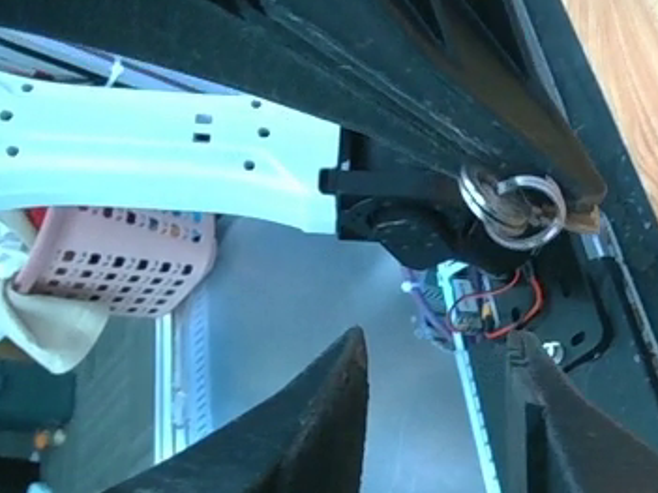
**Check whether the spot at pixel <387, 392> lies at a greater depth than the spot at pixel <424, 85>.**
Yep

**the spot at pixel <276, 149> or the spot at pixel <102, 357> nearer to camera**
The spot at pixel <276, 149>

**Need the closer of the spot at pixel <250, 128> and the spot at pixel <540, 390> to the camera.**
The spot at pixel <540, 390>

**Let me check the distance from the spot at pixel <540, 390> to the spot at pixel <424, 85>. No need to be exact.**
Approximately 6 cm

